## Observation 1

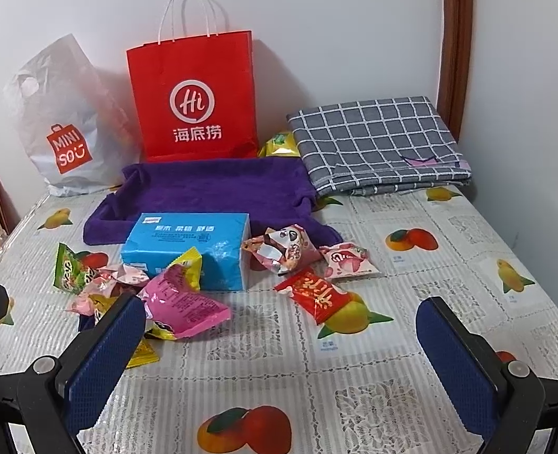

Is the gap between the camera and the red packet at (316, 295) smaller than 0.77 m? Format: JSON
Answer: {"answer": true}
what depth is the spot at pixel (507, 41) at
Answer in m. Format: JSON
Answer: {"answer_m": 0.442}
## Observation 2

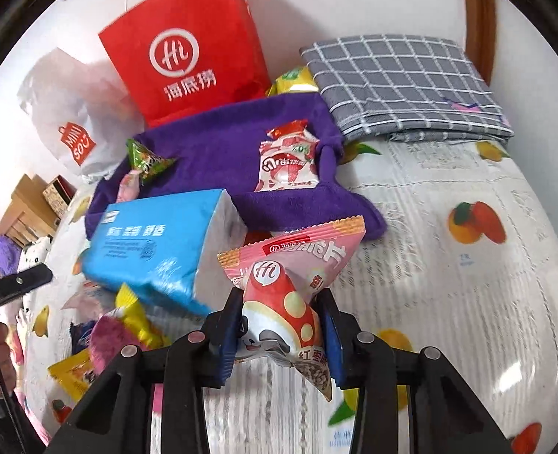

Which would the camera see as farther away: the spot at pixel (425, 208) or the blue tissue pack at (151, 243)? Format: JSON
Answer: {"answer": "spot at pixel (425, 208)"}
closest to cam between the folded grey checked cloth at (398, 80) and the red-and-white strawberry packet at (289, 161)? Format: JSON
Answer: {"answer": "red-and-white strawberry packet"}
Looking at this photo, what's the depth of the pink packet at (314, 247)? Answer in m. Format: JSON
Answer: {"answer_m": 0.103}
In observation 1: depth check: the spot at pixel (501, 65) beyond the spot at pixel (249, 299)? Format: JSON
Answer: {"answer": true}
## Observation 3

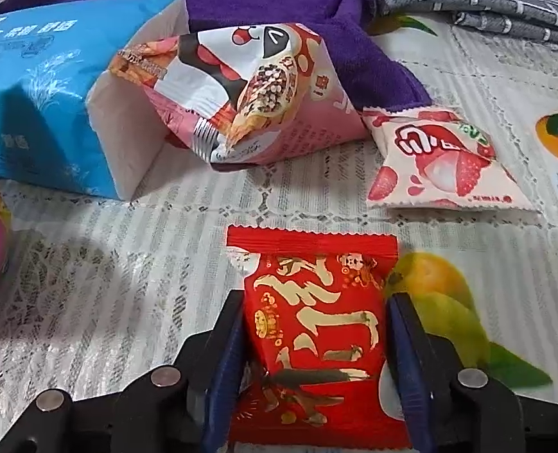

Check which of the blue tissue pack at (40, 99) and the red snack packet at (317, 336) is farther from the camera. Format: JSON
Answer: {"answer": "blue tissue pack"}
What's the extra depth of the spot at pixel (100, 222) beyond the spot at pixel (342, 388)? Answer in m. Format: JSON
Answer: {"answer_m": 0.061}
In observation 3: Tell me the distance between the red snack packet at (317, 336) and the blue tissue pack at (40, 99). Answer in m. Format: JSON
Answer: {"answer_m": 0.127}
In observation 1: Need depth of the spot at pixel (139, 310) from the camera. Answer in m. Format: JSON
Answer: {"answer_m": 0.106}
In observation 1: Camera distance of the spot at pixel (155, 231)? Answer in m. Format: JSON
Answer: {"answer_m": 0.392}
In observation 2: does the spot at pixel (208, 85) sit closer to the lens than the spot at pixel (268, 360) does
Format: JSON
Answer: {"answer": false}
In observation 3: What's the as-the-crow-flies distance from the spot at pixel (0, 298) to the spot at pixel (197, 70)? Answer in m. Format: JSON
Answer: {"answer_m": 0.122}
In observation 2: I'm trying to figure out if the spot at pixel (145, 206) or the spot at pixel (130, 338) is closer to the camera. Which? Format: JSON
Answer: {"answer": "spot at pixel (130, 338)"}
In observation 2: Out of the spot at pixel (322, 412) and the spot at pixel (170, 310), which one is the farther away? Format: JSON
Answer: {"answer": "spot at pixel (170, 310)"}
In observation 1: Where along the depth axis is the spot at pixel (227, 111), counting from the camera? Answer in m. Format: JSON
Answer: {"answer_m": 0.562}
